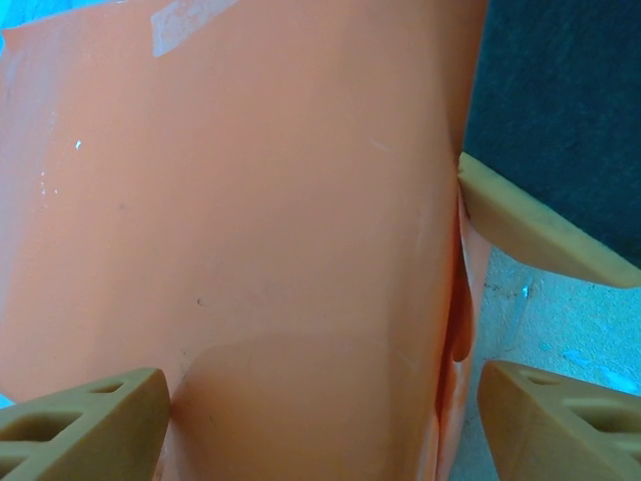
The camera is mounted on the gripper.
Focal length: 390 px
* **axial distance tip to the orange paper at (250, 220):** 0.7 inches
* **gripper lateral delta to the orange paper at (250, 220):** 0.7 inches to the left
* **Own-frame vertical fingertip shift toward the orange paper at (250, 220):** up
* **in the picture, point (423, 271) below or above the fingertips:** above
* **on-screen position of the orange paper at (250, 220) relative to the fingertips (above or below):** above
